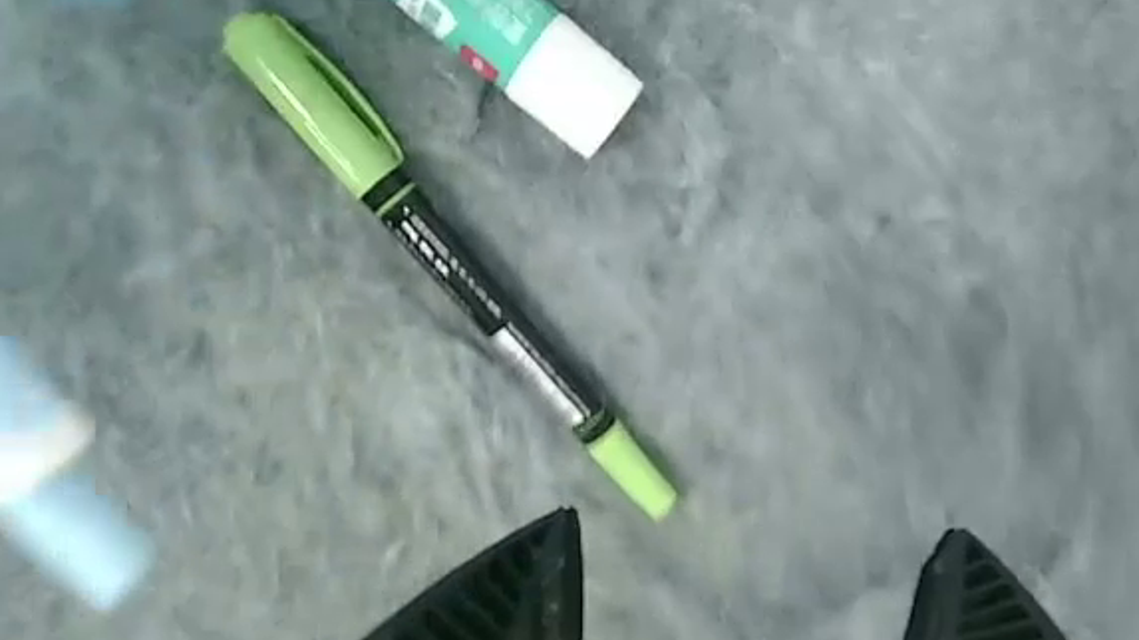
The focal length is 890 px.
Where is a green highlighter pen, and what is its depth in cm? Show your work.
Location: (307, 90)
Edge pixels: (239, 16), (676, 494)
Size in pixels = √((676 - 239)² + (494 - 16)²) = 648 px
True size ≈ 14.1 cm
Distance = focal length × true size / size in pixels = 890 × 14.1 / 648 = 19.4 cm
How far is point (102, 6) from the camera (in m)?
0.187
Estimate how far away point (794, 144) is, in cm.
20.4
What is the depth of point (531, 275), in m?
0.208
